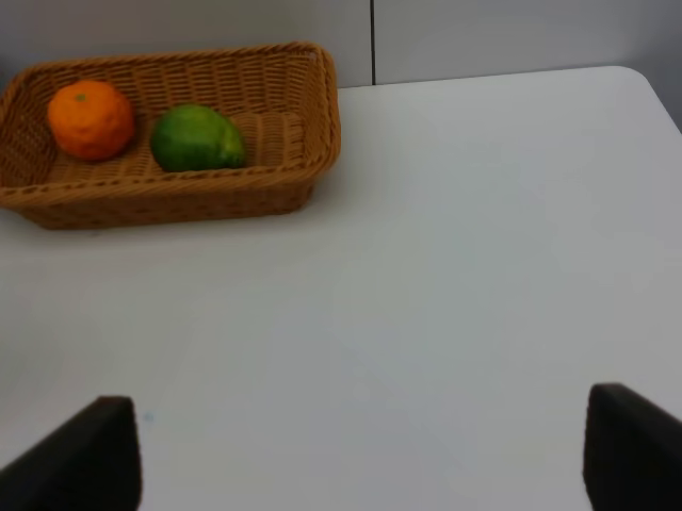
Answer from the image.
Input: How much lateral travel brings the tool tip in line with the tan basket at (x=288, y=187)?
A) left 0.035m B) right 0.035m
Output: A) left 0.035m
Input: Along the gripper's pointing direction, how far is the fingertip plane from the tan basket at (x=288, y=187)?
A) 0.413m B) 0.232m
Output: A) 0.413m
